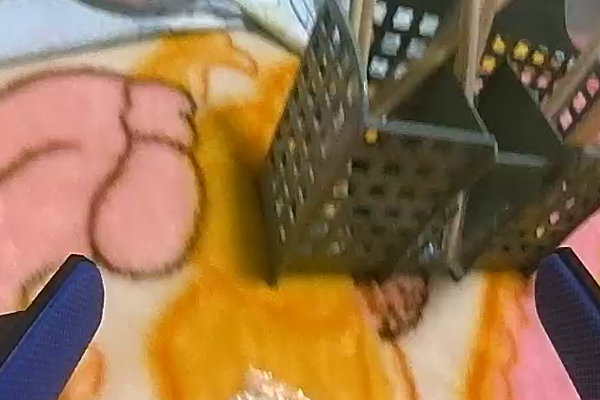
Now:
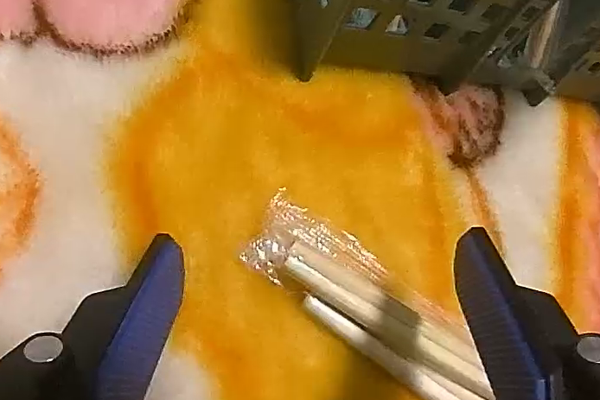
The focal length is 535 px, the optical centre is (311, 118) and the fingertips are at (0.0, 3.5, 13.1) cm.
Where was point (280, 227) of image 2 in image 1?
[253, 386]
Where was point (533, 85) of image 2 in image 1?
[450, 270]
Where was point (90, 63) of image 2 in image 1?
[130, 283]
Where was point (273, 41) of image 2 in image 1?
[253, 259]
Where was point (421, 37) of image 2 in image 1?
[355, 251]
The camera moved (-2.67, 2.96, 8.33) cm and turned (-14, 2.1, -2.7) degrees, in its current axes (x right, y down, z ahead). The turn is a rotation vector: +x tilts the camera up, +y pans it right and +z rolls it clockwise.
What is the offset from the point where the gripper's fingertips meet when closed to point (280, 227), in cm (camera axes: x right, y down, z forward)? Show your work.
Match in image 1: (253, 386)
Lens distortion: too large to triangulate
Estimated depth ≈ 13.7 cm
Right of the camera = (x - centre x) × depth / focal length = (280 - 311) × 13.7 / 535 = -0.8 cm
Down from the camera = (y - centre y) × depth / focal length = (227 - 118) × 13.7 / 535 = 2.8 cm
From the fingertips = (right, down, depth) - fingertips = (-0.8, 2.8, 13.7) - (0.0, 3.5, 13.1) = (-0.8, -0.7, 0.6) cm
Would closing now pinch that exact spot? maybe
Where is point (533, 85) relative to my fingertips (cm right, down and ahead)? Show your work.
Match in image 1: (450, 270)
Lens distortion: significant, but it mostly cancels in the depth
With the camera's turn undone = (450, 270) rotated by (14, -2.1, 2.7) degrees = (420, 140)
Shift in x = 420 - 533 = -113 px
Pixels from centre = 420 - 311 = 109 px
Depth = (focal length × move right - pixels from centre × move ahead) / shift = (535 × (-2.67) - 109 × 8.33) / (-113) = (-1428.45 - 907.97) / (-113) = -2336.42 / (-113) = 20.7 cm
Right of the camera ≈ 9.2 cm
Down from the camera ≈ -1.4 cm
From the fingertips = (right, down, depth) - fingertips = (9.2, -1.4, 20.7) - (0.0, 3.5, 13.1) = (9.2, -4.9, 7.6) cm
Would closing now pinch that exact spot? no
